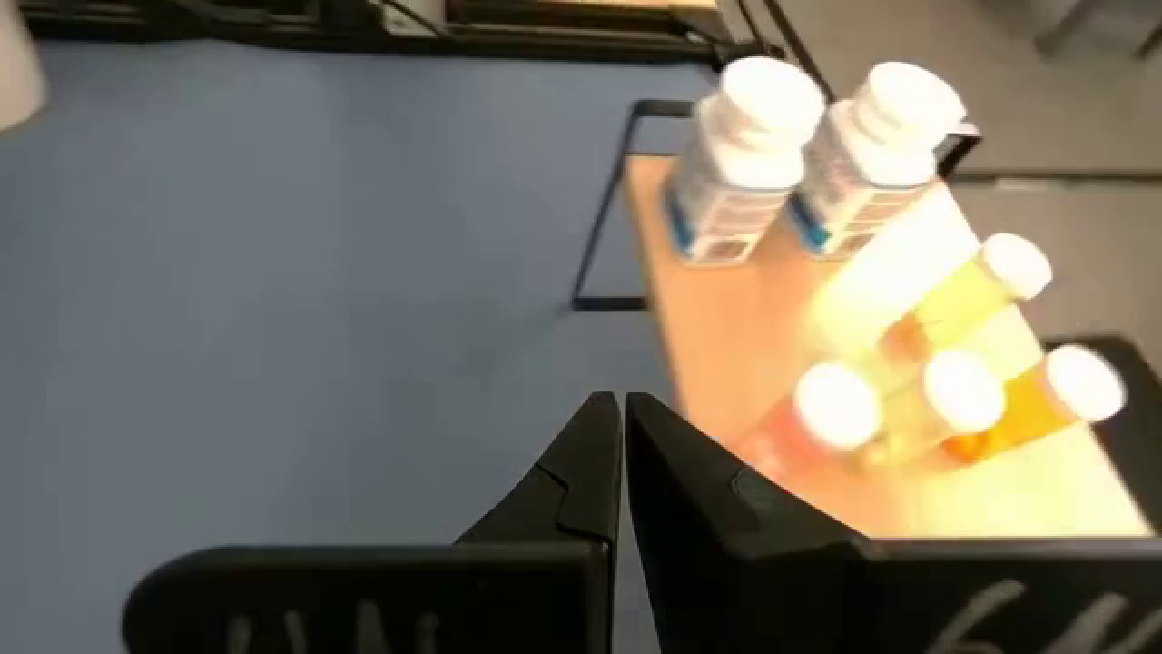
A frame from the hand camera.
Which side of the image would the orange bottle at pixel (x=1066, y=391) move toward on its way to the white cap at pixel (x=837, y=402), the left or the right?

Left.

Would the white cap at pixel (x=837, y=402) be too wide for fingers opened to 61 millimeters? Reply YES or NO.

NO.

